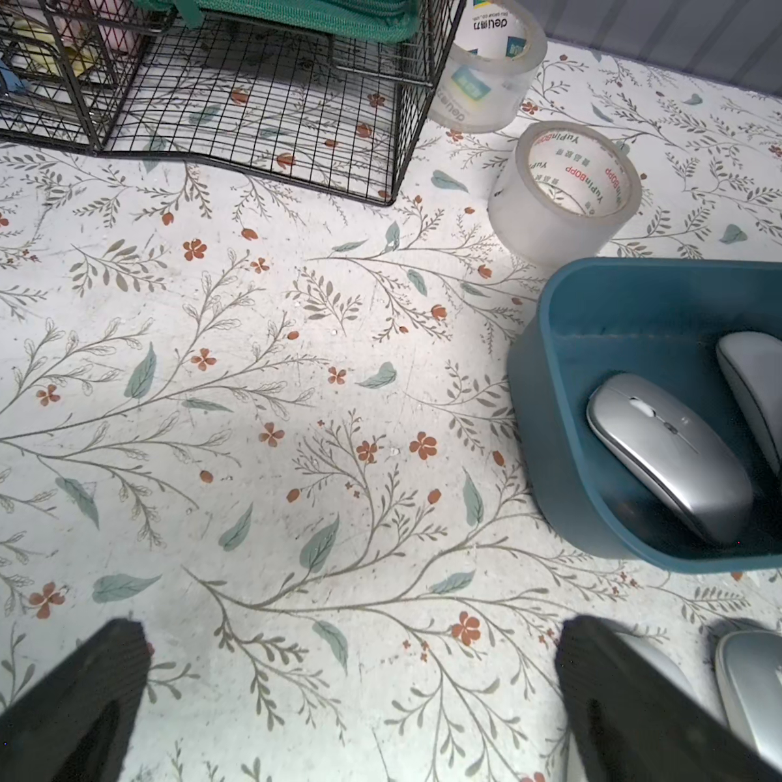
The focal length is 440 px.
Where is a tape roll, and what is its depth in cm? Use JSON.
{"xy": [579, 197], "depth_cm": 36.0}
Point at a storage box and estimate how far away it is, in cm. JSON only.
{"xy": [635, 316], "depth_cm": 30.3}
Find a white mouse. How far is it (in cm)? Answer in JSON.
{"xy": [770, 378], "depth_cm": 29.5}
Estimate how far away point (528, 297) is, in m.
0.323
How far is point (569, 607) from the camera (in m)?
0.246
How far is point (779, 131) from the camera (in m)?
0.444
